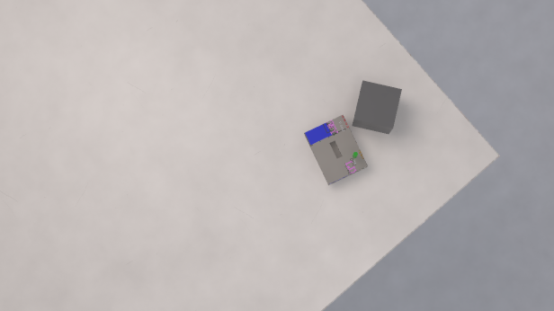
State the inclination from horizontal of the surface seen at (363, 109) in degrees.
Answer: 0
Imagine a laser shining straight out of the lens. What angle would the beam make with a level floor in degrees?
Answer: 82
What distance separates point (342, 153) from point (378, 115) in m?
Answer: 0.072
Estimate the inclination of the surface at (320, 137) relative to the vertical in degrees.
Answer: 90
